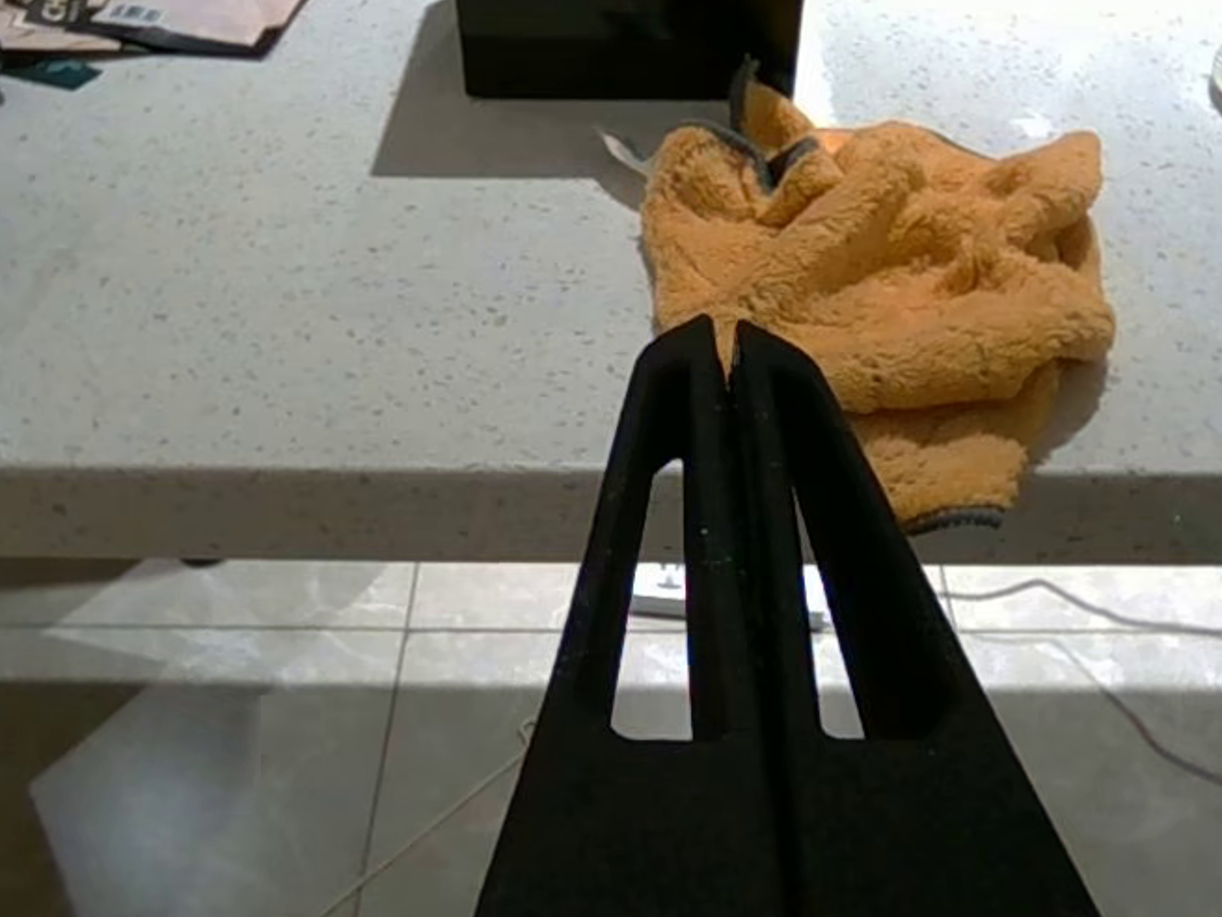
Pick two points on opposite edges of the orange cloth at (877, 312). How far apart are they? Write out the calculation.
Physical size: about 13.9 cm
Endpoints: (647, 275), (1106, 350)
Apparent size = sqrt((1106 - 647)^2 + (350 - 275)^2) = 465 px
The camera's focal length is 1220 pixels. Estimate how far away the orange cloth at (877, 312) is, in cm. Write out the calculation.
Depth = focal length * physical size / apparent size = 1220 * 13.9 / 465 = 36.5 cm
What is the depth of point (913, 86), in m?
0.498
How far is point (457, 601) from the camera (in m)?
1.477
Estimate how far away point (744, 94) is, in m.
0.455
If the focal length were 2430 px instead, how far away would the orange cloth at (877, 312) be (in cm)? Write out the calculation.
Depth = focal length * physical size / apparent size = 2430 * 13.9 / 465 = 72.6 cm
